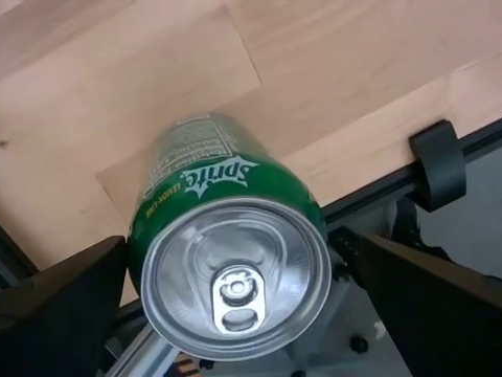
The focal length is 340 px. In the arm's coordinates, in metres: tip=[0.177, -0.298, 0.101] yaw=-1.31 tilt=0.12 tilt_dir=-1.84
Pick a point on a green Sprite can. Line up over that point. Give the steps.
Green Sprite can: at (228, 230)
Where the gripper would land: (241, 250)
Error right in the image ≈ -0.005 m
Error up in the image ≈ 0.015 m
Image right, in the arm's axes = (cos(yaw), sin(yaw)) = (cos(-1.31), sin(-1.31)) = (0.258, -0.966)
Image up, in the arm's axes = (-sin(yaw), cos(yaw)) = (0.966, 0.258)
Move = error right * image right + error up * image up = -0.005 * (0.258, -0.966) + 0.015 * (0.966, 0.258) = (0.013, 0.009) m
Target = tip + move = (0.177, -0.298) + (0.013, 0.009) = (0.190, -0.289) m
Distance to move = sqrt(0.013^2 + 0.009^2) = 0.016 m
Already lined up (within 0.02 m)? 0.016 < 0.02, so yes
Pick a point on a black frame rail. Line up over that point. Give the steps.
Black frame rail: at (500, 133)
Where the gripper would land: (241, 250)
Error right in the image ≈ 0.191 m
Error up in the image ≈ 0.008 m
Image right, in the arm's axes = (cos(yaw), sin(yaw)) = (cos(-1.31), sin(-1.31)) = (0.258, -0.966)
Image up, in the arm's axes = (-sin(yaw), cos(yaw)) = (0.966, 0.258)
Move = error right * image right + error up * image up = 0.191 * (0.258, -0.966) + 0.008 * (0.966, 0.258) = (0.057, -0.182) m
Target = tip + move = (0.177, -0.298) + (0.057, -0.182) = (0.234, -0.480) m
Distance to move = sqrt(0.057^2 + (-0.182)^2) = 0.191 m
Already lined up (within 0.02 m)? 0.191 >= 0.02, so no
